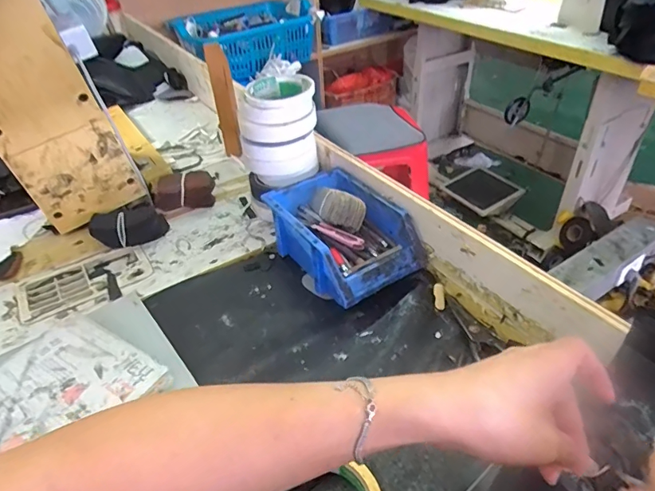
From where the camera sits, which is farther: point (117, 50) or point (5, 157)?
point (117, 50)

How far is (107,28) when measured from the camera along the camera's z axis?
1.75 metres

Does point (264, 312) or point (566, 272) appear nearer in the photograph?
point (264, 312)

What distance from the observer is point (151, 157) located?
0.86 metres

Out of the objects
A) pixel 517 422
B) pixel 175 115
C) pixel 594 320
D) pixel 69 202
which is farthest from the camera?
pixel 175 115

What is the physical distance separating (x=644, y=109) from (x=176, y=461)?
6.111ft

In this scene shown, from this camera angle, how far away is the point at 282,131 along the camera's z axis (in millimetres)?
589

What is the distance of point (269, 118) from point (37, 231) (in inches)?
15.99

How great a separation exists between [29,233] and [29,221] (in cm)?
3.2

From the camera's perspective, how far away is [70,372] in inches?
16.90

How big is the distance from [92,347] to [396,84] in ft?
8.00

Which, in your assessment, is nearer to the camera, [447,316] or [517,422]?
[517,422]

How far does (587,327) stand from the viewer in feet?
1.25

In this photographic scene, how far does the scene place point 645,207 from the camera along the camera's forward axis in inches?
83.35

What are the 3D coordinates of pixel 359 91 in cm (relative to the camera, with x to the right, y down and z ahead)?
(16.8, -80.2, 236.0)

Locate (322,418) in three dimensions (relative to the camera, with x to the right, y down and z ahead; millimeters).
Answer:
(-3, 93, 244)

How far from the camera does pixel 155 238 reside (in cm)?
65.3

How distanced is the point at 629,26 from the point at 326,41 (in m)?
1.41

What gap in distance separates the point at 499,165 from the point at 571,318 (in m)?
2.41

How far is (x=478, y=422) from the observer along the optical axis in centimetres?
24.1

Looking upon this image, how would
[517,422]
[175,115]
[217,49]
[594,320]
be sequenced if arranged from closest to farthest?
1. [517,422]
2. [594,320]
3. [217,49]
4. [175,115]

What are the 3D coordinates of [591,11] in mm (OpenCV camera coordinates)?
(838, -742, 1440)

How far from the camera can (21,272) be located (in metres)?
0.60
